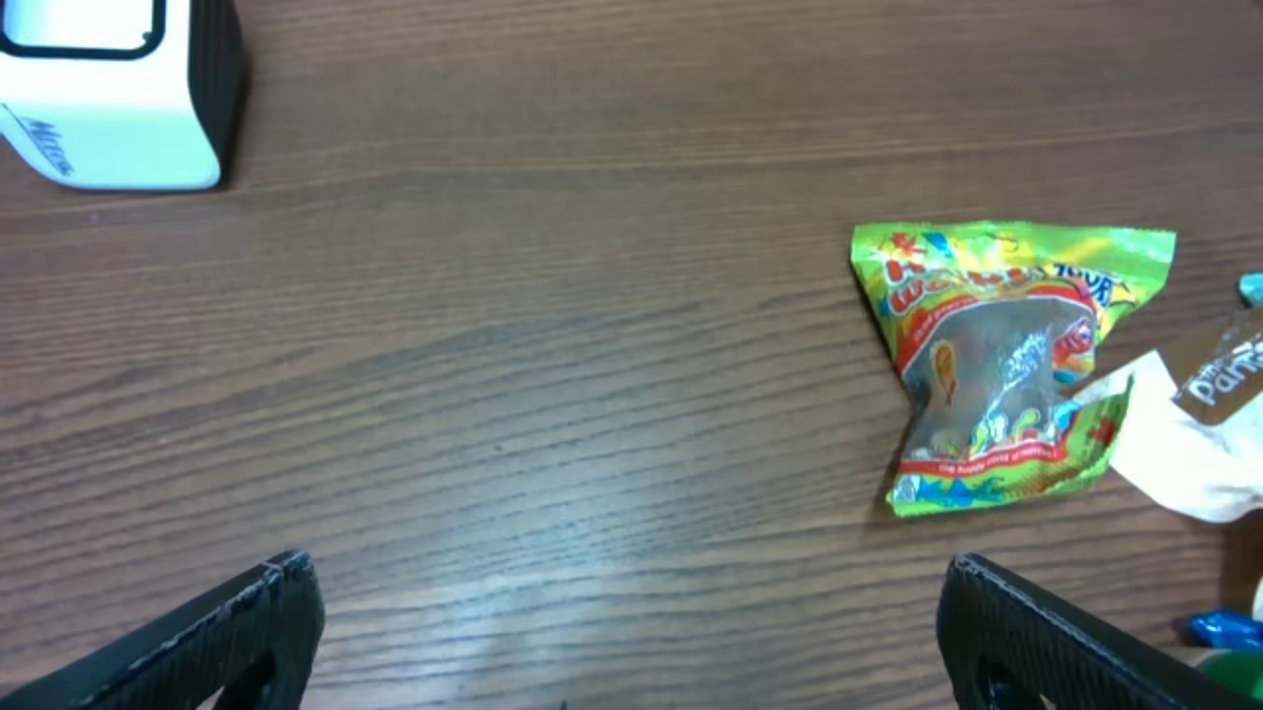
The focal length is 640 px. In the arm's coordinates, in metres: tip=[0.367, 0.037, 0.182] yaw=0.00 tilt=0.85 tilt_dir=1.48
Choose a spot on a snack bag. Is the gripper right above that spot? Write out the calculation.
Snack bag: pixel (1001, 296)
Where the gripper would land: (581, 618)
Offset right in the picture ≈ 0.179 m
Offset up in the picture ≈ 0.131 m
Picture right, in the arm's axes = (cos(yaw), sin(yaw)) = (cos(0.00), sin(0.00)) = (1.000, 0.000)
Picture up, in the arm's axes = (-sin(yaw), cos(yaw)) = (0.000, 1.000)
Move = offset right × picture right + offset up × picture up = 0.179 × (1.000, 0.000) + 0.131 × (0.000, 1.000) = (0.179, 0.131) m
New position = tip + move = (0.367, 0.037) + (0.179, 0.131) = (0.546, 0.168) m
Length of the move = √(0.179² + 0.131²) = 0.222 m
Lined up (within 0.02 m)? 0.222 ≥ 0.02, so no
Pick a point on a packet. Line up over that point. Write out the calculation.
Packet: pixel (1190, 436)
Where the gripper would land: (581, 618)
Offset right in the picture ≈ 0.288 m
Offset up in the picture ≈ 0.082 m
Picture right, in the arm's axes = (cos(yaw), sin(yaw)) = (cos(0.00), sin(0.00)) = (1.000, 0.000)
Picture up, in the arm's axes = (-sin(yaw), cos(yaw)) = (0.000, 1.000)
Move = offset right × picture right + offset up × picture up = 0.288 × (1.000, 0.000) + 0.082 × (0.000, 1.000) = (0.288, 0.082) m
New position = tip + move = (0.367, 0.037) + (0.288, 0.082) = (0.655, 0.119) m
Length of the move = √(0.288² + 0.082²) = 0.299 m
Lined up before the move (within 0.02 m)? 0.299 ≥ 0.02, so no
